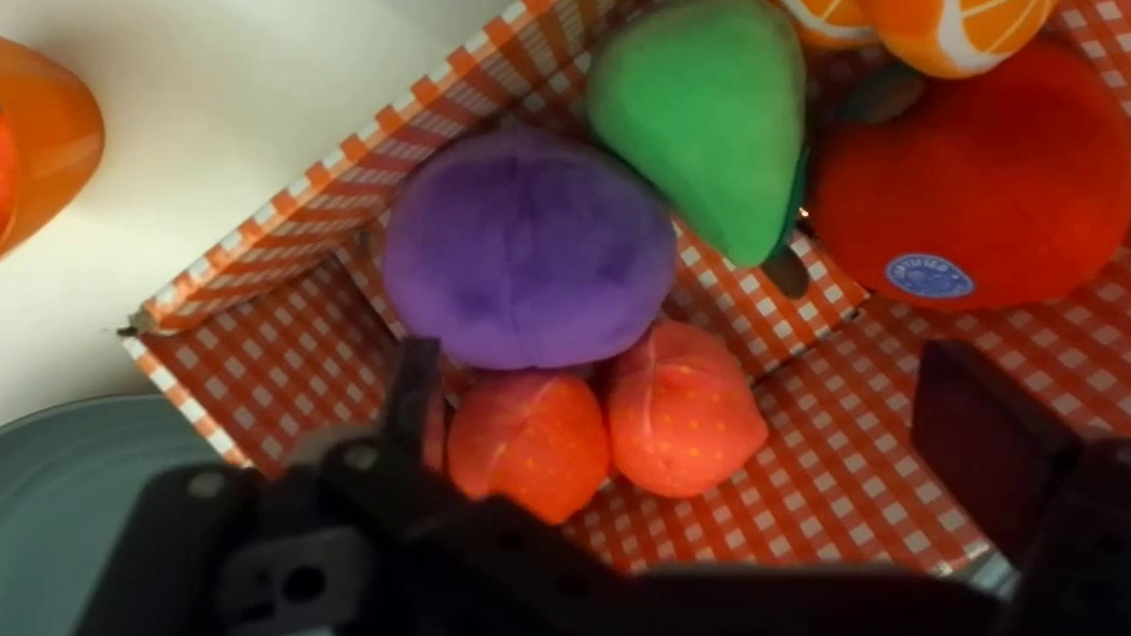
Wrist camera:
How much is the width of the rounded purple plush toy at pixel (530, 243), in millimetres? From the image, the width of the rounded purple plush toy at pixel (530, 243) is estimated at 81 mm.
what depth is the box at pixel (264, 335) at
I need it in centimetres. The distance from the camera to the box at pixel (264, 335) is 25.4 cm.
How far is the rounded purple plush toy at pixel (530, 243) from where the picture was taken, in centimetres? The rounded purple plush toy at pixel (530, 243) is at a depth of 24.0 cm.
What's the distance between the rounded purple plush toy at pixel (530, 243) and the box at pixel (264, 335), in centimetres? As the crow flies, the rounded purple plush toy at pixel (530, 243) to the box at pixel (264, 335) is 8.2 cm.
